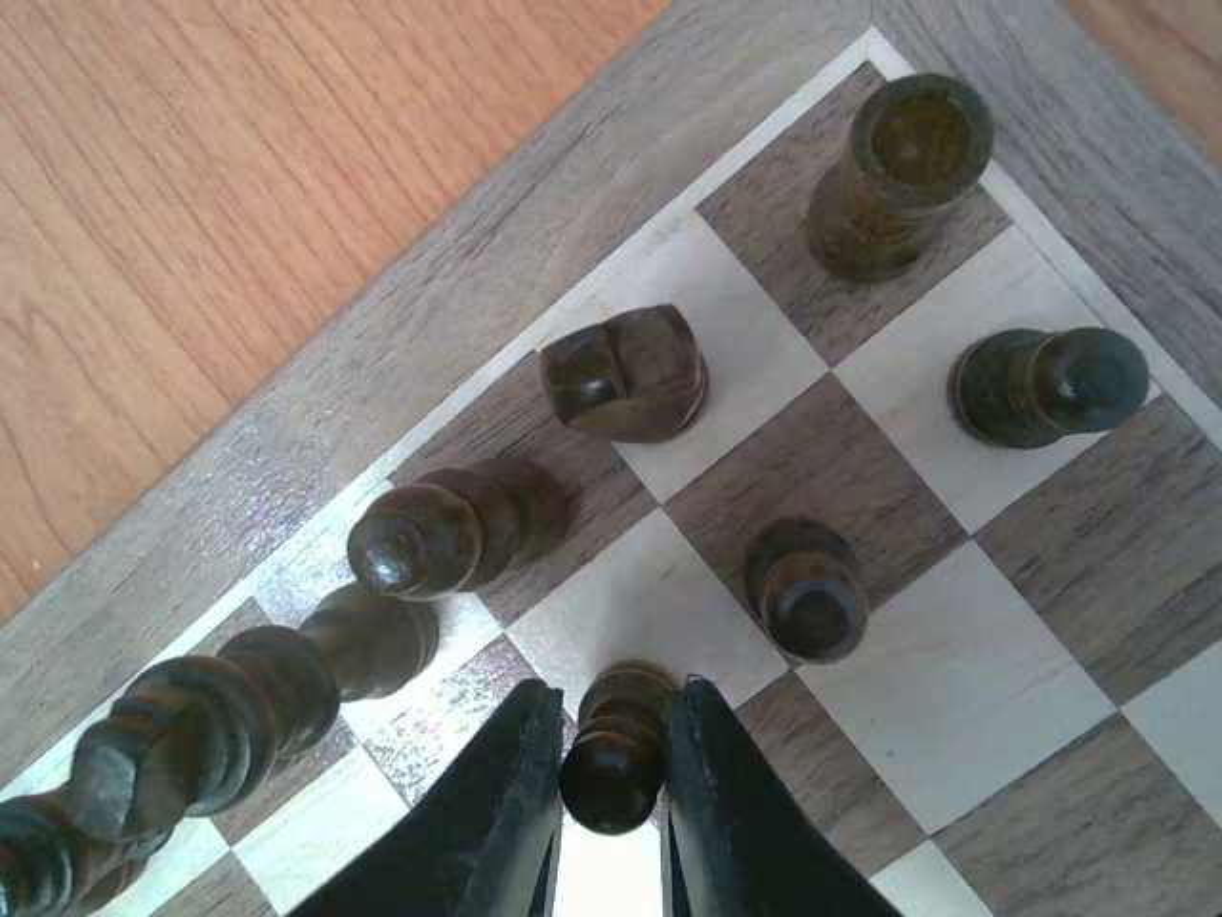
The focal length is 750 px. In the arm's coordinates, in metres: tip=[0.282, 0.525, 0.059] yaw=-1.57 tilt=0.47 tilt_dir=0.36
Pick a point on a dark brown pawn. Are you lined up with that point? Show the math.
Dark brown pawn: pixel (613, 774)
Where the gripper would land: (619, 722)
Gap right in the image ≈ 0.002 m
Gap up in the image ≈ 0.000 m
Image right, in the arm's axes = (cos(yaw), sin(yaw)) = (cos(-1.57), sin(-1.57)) = (0.001, -1.000)
Image up, in the arm's axes = (-sin(yaw), cos(yaw)) = (1.000, 0.001)
Move = gap right × image right + gap up × image up = 0.002 × (0.001, -1.000) + 0.000 × (1.000, 0.001) = (0.000, -0.002) m
Target = tip + move = (0.282, 0.525) + (0.000, -0.002) = (0.282, 0.523) m
Length of the move = √(0.000² + (-0.002)²) = 0.002 m
Lined up (within 0.02 m)? 0.002 < 0.02, so yes
